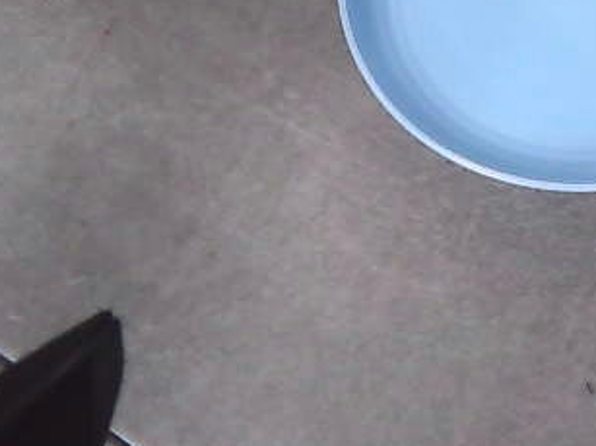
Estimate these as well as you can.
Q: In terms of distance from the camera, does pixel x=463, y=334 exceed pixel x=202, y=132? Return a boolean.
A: False
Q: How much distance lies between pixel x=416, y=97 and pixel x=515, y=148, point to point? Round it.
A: I'd say 5 cm.
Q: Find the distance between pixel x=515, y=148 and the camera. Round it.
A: About 34 cm from the camera.
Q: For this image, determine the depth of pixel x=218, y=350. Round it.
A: It's roughly 37 cm from the lens.
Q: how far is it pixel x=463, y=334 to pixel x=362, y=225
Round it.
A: I'd say 6 cm.
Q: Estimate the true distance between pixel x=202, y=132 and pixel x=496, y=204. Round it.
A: Around 14 cm.
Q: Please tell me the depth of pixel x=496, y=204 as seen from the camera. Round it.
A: 34 cm from the camera.
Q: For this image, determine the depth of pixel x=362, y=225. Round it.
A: It's 36 cm away.
